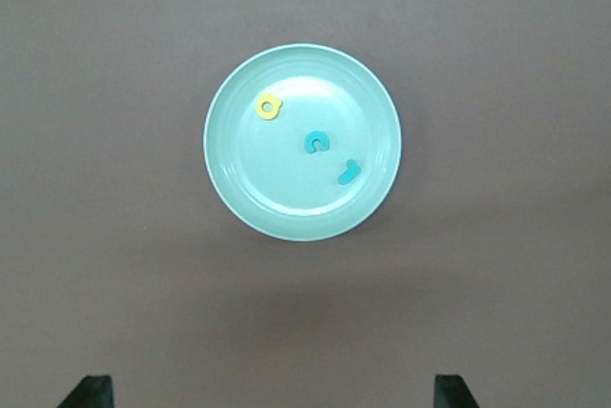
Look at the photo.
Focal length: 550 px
> up or down, tool frame, gripper line to the green plate located at [278, 196], how far
I need it in metres. Reply in plain English.
To bring the jaws onto the green plate located at [278, 196] vertically in the wrist view, the gripper should travel 0.011 m up.
> How far forward until the jaws are level with the green plate located at [278, 196]? I need it in metres. Reply in plain English.
The remaining forward travel before the fingers are even with the green plate located at [278, 196] is 0.404 m.
